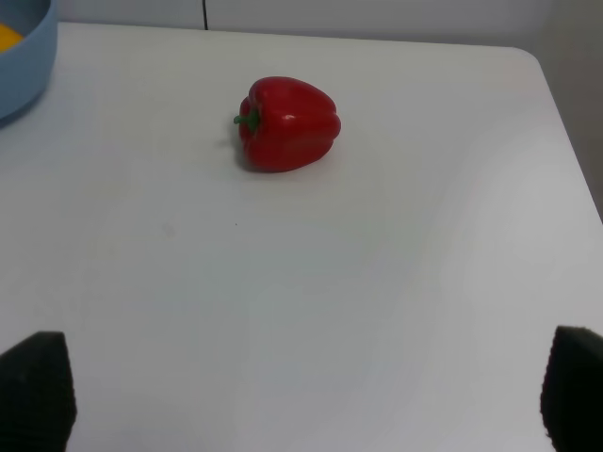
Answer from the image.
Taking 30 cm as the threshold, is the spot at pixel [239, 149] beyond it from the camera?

Yes

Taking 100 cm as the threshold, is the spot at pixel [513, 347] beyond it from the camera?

No

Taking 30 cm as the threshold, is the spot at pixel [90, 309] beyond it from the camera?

Yes

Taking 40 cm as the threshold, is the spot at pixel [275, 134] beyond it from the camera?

Yes

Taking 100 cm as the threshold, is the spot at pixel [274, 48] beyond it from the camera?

No

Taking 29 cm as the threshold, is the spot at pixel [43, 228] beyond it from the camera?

Yes

